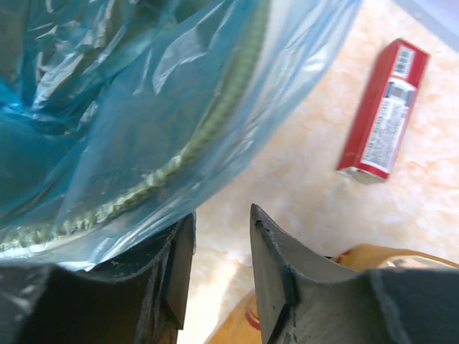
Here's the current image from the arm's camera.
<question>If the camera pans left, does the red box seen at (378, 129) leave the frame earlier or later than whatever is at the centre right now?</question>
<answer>earlier</answer>
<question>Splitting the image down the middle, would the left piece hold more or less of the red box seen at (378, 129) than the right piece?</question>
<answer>less</answer>
